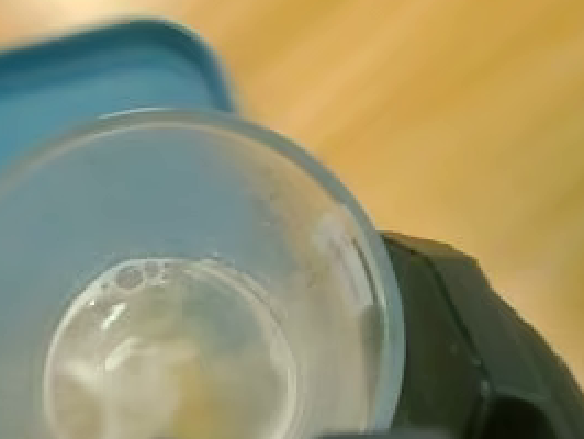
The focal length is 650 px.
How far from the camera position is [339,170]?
27.0cm

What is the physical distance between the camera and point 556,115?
29.5 cm

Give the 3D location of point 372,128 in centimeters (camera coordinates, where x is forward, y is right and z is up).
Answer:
(28.0, 3.0, 3.5)

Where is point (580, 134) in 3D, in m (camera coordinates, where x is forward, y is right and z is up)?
(0.293, 0.109, 0.031)

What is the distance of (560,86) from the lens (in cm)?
30.0

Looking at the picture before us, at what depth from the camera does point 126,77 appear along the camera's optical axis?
0.883 ft

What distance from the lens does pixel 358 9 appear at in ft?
0.988

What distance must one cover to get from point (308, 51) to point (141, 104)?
0.073 meters

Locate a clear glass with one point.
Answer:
(152, 321)

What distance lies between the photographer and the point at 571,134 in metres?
0.292

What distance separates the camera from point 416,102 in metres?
0.288

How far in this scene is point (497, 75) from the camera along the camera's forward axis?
0.298m

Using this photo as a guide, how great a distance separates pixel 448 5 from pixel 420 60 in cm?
3.0
